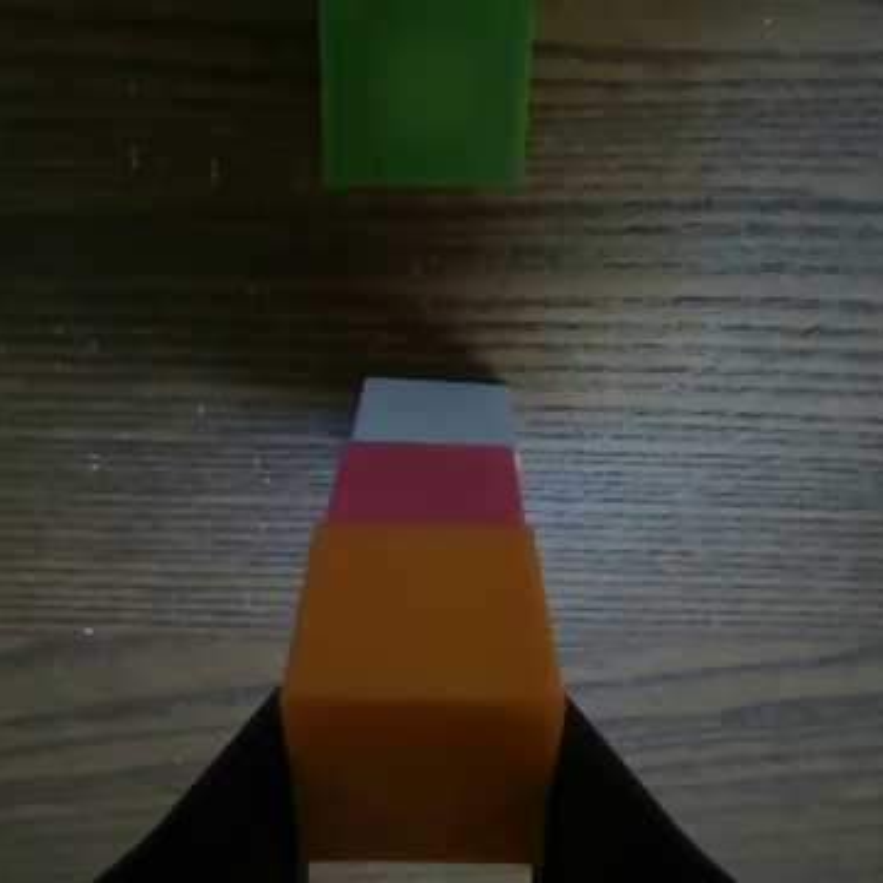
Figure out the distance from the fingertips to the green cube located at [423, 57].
My estimate: 8.3cm.
